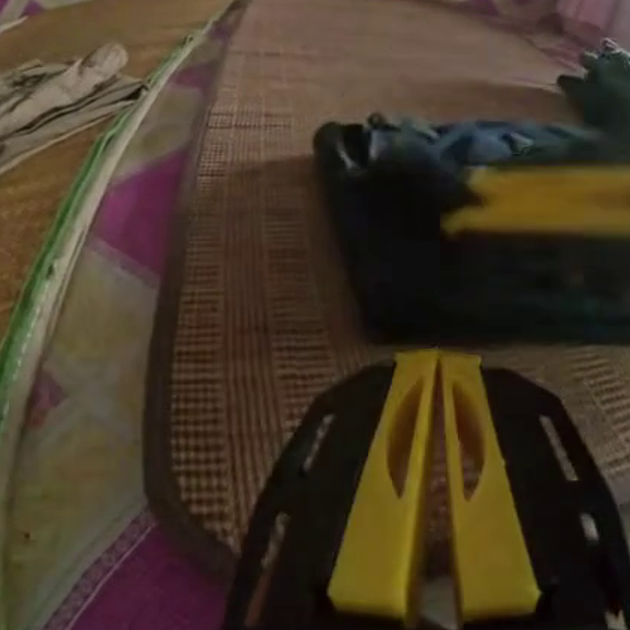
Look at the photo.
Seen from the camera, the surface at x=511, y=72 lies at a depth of 0.821 m.
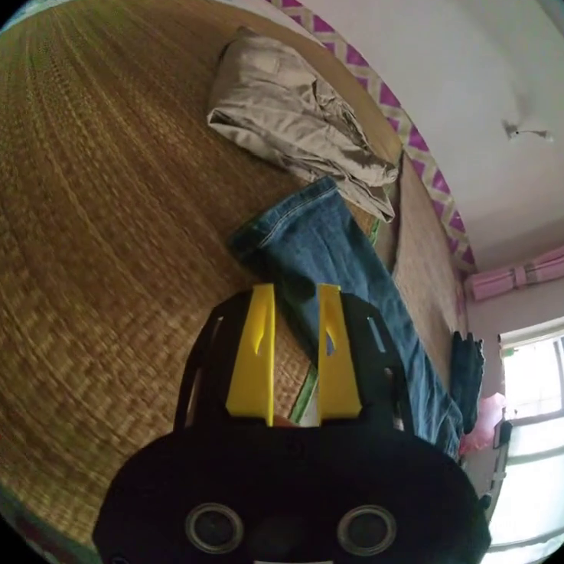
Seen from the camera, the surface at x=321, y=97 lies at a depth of 0.349 m.
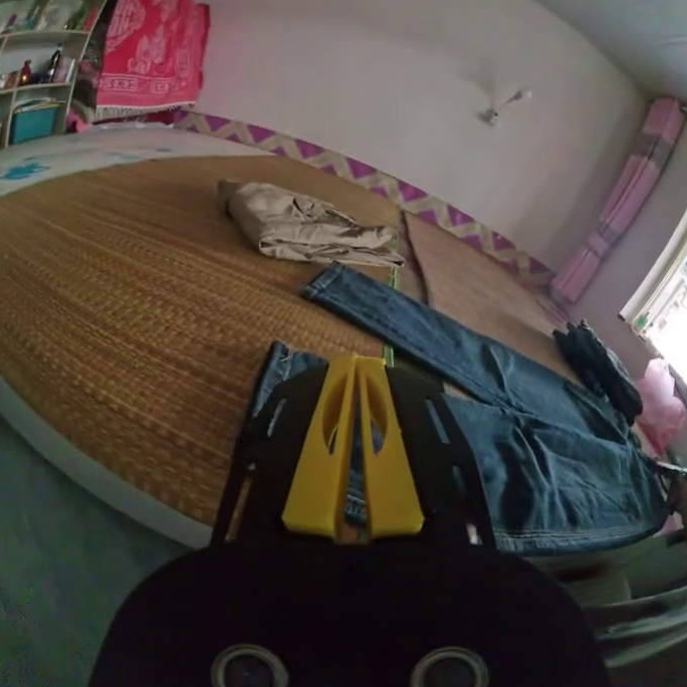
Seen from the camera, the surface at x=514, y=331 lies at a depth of 0.843 m.
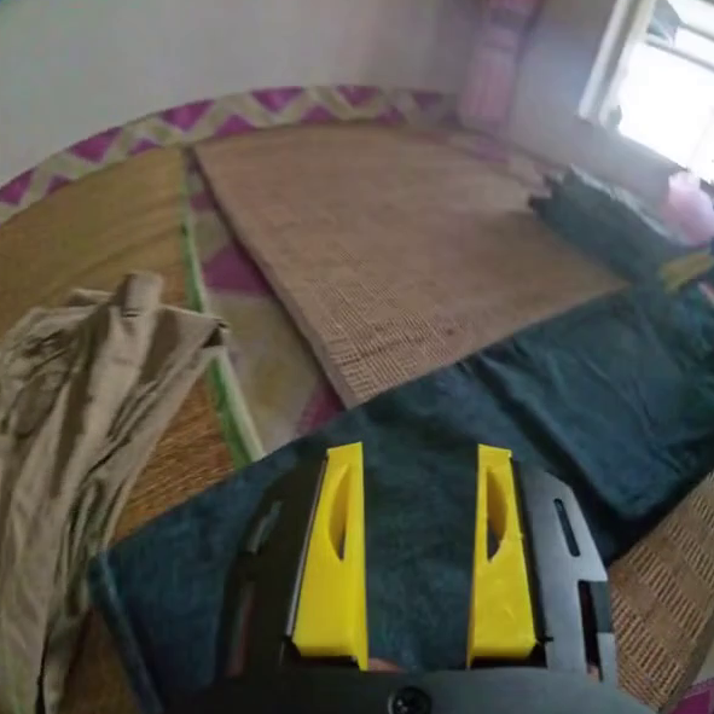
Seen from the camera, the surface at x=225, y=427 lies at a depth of 0.294 m.
